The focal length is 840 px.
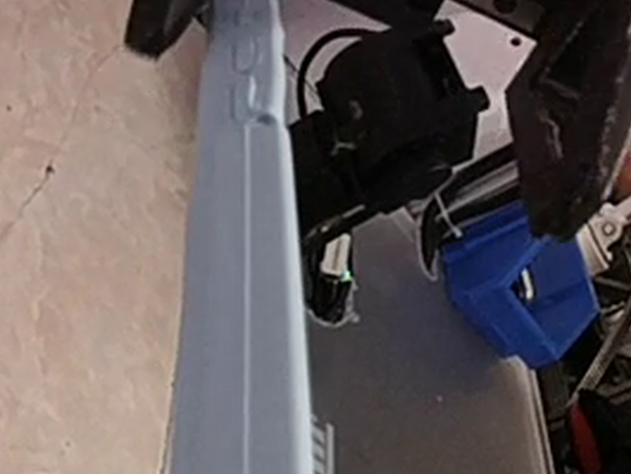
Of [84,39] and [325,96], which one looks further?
[325,96]

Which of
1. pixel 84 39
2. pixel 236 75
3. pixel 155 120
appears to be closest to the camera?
pixel 236 75

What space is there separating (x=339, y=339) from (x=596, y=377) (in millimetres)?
3425

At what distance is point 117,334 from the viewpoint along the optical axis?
359mm

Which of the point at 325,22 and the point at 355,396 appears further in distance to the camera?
the point at 325,22

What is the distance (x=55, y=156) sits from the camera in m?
0.375

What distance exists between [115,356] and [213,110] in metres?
0.263

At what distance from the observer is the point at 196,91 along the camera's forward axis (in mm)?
533

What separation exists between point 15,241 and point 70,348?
4.9cm

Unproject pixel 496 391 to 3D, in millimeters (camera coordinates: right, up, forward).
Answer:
(180, -152, 814)

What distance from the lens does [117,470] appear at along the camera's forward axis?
1.054ft

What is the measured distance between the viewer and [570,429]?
3.273 metres

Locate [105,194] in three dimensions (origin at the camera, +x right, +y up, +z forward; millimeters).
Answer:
(-101, 21, 397)

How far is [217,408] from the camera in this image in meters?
0.070

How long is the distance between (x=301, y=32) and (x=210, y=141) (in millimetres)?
611

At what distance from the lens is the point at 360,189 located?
1.560 feet

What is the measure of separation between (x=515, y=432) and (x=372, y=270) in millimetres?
283

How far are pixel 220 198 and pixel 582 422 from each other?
3.518 m

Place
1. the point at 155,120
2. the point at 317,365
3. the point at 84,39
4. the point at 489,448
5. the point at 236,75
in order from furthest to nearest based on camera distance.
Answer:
1. the point at 489,448
2. the point at 317,365
3. the point at 155,120
4. the point at 84,39
5. the point at 236,75

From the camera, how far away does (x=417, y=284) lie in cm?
73.5

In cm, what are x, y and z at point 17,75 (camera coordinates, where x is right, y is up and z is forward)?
(-13.9, 7.6, 37.3)

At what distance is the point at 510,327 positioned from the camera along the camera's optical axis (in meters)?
0.822

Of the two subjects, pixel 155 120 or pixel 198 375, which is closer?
pixel 198 375
